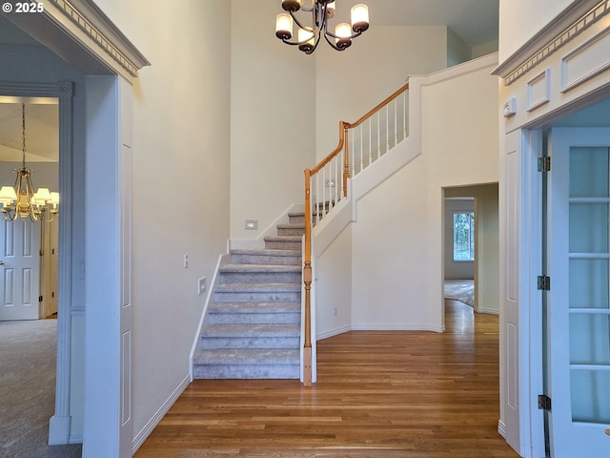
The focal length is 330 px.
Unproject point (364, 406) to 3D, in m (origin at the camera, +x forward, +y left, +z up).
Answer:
(2.60, -0.47, -1.41)

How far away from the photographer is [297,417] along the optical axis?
8.06 ft

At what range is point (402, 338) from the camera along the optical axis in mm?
4332

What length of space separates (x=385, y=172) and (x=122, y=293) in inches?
148

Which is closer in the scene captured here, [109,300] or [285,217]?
[109,300]

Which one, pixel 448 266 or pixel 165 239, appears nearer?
pixel 165 239

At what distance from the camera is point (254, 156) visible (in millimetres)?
5008

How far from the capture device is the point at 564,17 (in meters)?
1.60

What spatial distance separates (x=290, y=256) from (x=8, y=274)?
4.78 metres

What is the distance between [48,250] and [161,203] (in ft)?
15.6

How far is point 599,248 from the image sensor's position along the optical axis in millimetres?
2057

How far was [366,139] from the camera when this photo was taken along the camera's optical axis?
19.0 feet

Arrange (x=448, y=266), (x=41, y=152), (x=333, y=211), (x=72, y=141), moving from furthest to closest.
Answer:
(x=448, y=266)
(x=41, y=152)
(x=333, y=211)
(x=72, y=141)

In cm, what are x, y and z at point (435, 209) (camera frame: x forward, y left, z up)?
(466, -185, 28)

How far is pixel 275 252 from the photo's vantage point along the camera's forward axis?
14.3 ft

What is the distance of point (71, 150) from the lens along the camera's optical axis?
7.23 ft

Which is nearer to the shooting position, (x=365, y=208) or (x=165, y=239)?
(x=165, y=239)

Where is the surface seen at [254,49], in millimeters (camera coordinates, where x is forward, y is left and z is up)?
(4957, 757, 2719)

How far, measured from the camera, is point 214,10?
12.6ft

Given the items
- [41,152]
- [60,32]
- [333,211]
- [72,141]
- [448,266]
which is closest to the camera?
[60,32]

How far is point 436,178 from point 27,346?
5.83 meters

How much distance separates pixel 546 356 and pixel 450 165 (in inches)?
121

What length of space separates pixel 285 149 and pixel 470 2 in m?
3.83
